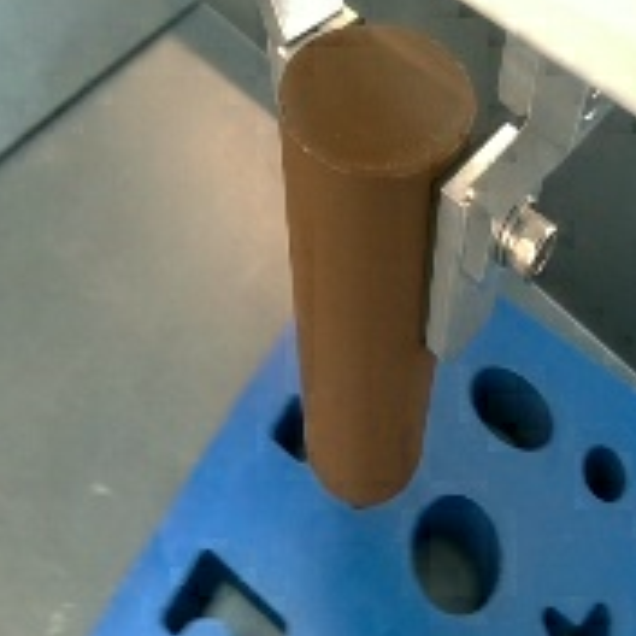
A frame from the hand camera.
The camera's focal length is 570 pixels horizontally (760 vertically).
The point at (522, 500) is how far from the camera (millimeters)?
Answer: I'd estimate 262 mm.
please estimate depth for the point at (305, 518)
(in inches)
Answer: About 10.4 in.
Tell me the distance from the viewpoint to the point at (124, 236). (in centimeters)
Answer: Close to 40.5 cm.
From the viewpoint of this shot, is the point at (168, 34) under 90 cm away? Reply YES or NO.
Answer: YES.
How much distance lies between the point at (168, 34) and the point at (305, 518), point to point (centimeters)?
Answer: approx 35.8 cm
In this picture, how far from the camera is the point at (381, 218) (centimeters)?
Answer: Looks like 10.9 cm.
